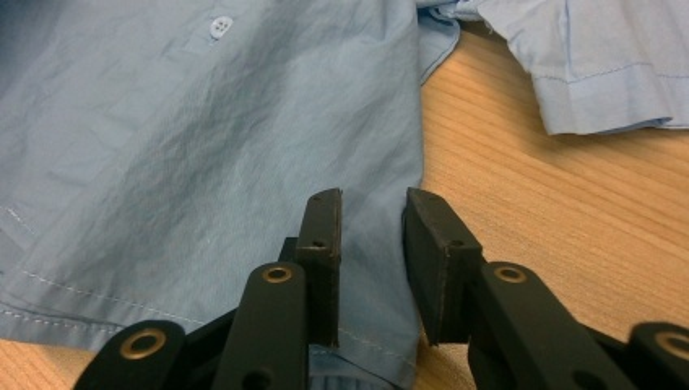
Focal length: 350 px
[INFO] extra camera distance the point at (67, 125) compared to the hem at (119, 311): 0.037m
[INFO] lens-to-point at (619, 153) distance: 0.121m
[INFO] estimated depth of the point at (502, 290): 0.062m
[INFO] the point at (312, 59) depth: 0.127m
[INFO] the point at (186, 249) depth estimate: 0.098m
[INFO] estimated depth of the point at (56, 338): 0.090m
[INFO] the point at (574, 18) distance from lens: 0.129m
